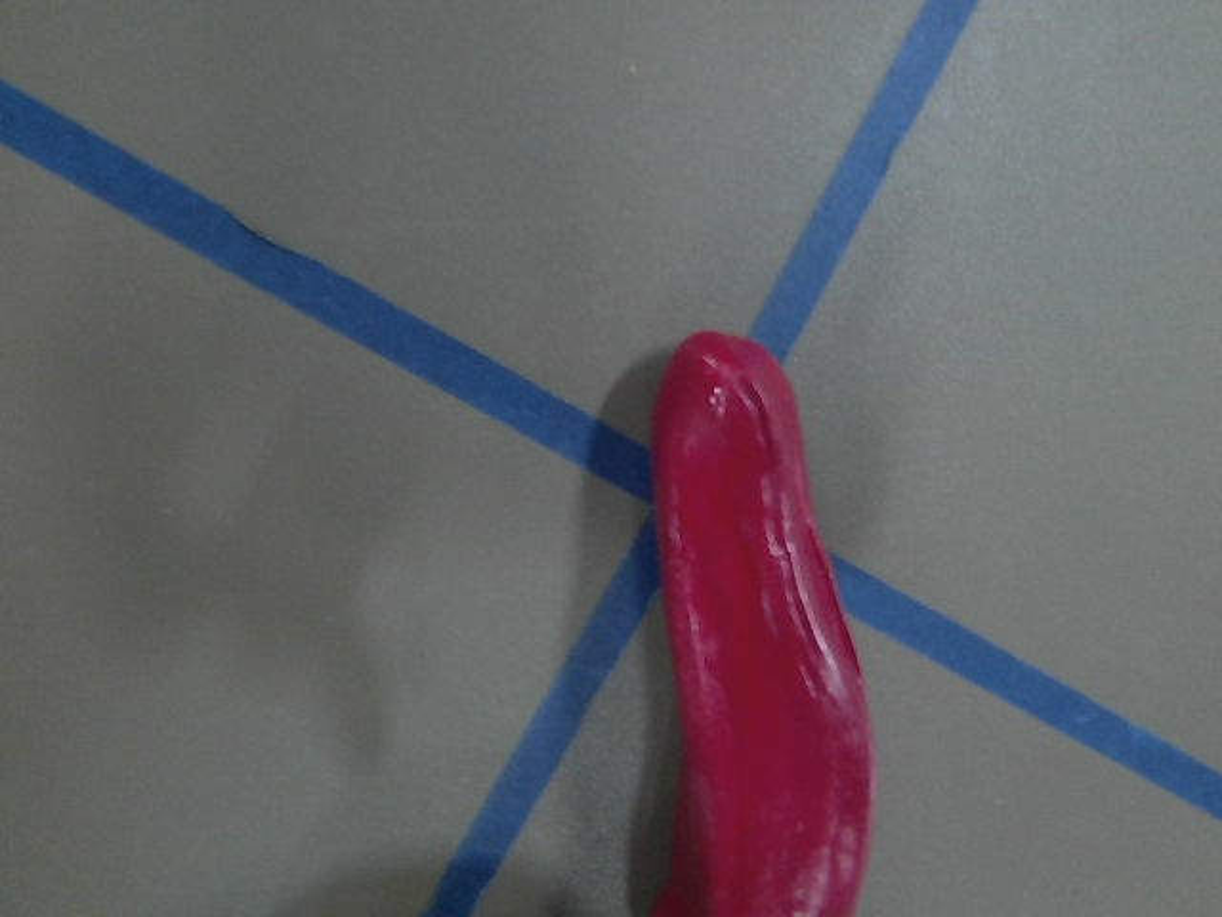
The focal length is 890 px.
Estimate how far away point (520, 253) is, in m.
0.17
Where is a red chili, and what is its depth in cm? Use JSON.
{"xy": [778, 749], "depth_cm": 15.8}
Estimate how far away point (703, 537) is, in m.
0.16
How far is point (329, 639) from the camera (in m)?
0.17
